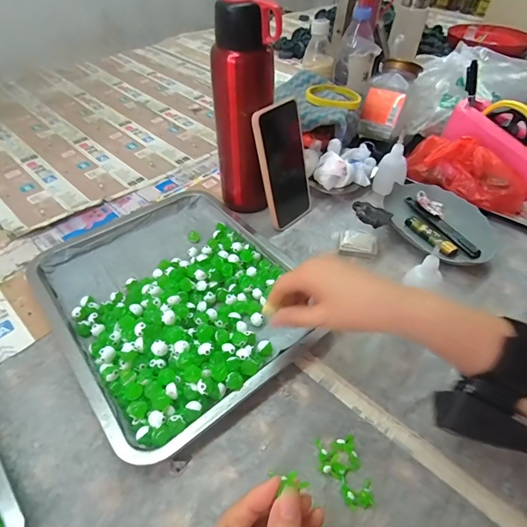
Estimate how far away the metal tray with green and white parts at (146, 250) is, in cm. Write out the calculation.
Endpoints: (73, 372), (292, 261)
Real size ≈ 29.1 cm
Size in pixels = √((292 − 73)² + (372 − 261)²) = 246 px
Focal length ≈ 370 px
Distance = focal length × real size ÷ size in pixels = 370 × 29.1 ÷ 246 = 43.8 cm
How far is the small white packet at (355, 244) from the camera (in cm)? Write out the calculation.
Endpoints: (338, 240), (377, 245)
Real size ≈ 5.3 cm
Size in pixels = √((377 − 338)² + (245 − 240)²) = 39 px
Distance = focal length × real size ÷ size in pixels = 370 × 5.3 ÷ 39 = 50.3 cm
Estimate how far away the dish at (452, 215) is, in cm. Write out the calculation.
Endpoints: (388, 195), (495, 254)
Real size ≈ 17.2 cm
Size in pixels = √((495 − 388)² + (254 − 195)²) = 122 px
Distance = focal length × real size ÷ size in pixels = 370 × 17.2 ÷ 122 = 52.2 cm
